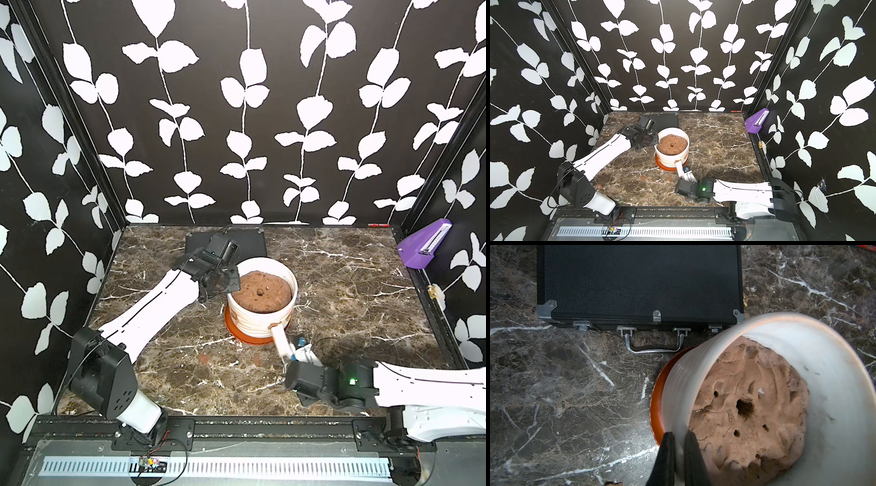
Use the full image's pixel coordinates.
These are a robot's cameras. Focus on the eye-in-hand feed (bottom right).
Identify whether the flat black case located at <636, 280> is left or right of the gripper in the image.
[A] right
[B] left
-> [B]
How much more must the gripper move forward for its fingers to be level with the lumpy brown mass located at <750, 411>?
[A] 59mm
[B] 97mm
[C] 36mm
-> [C]
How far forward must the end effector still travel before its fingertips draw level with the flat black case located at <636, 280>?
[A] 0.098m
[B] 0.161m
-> [B]
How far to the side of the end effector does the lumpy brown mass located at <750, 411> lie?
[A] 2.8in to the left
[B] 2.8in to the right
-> [B]
